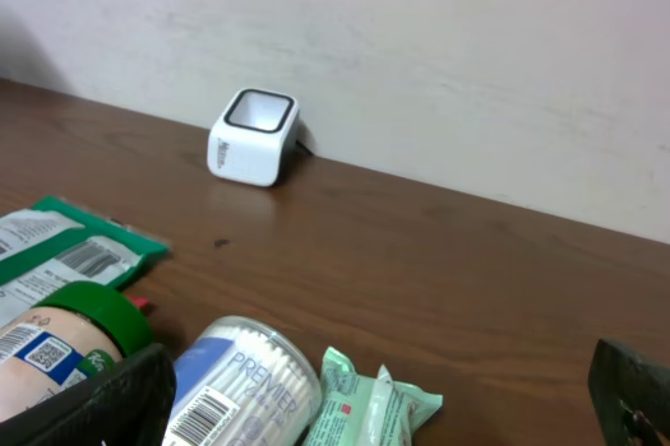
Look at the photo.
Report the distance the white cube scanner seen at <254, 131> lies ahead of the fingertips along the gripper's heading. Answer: ~42.4 cm
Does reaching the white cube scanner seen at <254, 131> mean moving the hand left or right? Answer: left
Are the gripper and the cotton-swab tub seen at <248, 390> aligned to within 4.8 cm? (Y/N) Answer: N
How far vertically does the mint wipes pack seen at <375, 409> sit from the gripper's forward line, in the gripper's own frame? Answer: down: 12.5 cm
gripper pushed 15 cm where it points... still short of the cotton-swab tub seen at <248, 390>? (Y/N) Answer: N
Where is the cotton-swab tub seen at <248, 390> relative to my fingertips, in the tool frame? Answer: left: 5.9 cm, then down: 7.8 cm, then forward: 7.1 cm
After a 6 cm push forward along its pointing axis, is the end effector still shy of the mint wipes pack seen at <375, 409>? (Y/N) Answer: Y
